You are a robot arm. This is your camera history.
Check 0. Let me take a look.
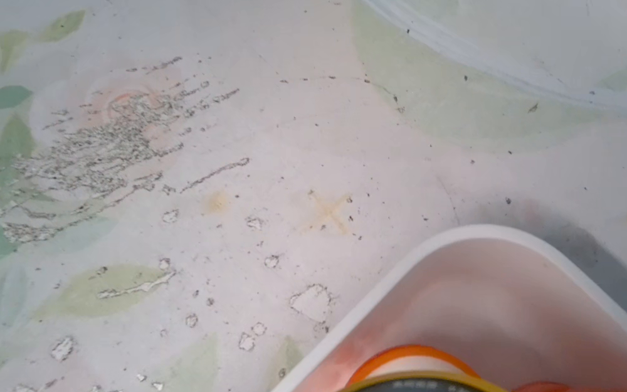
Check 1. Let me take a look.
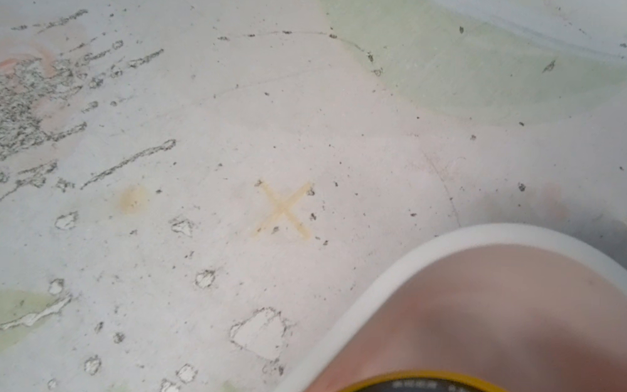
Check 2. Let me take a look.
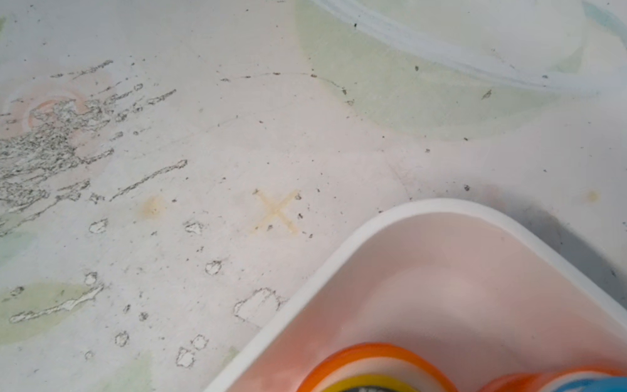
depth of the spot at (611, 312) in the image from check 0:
6.1 in
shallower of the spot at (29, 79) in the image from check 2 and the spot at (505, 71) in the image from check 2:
the spot at (505, 71) in the image from check 2
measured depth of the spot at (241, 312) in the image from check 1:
7.2 in
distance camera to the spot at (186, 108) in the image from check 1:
8.5 in
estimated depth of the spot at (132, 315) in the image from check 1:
7.5 in
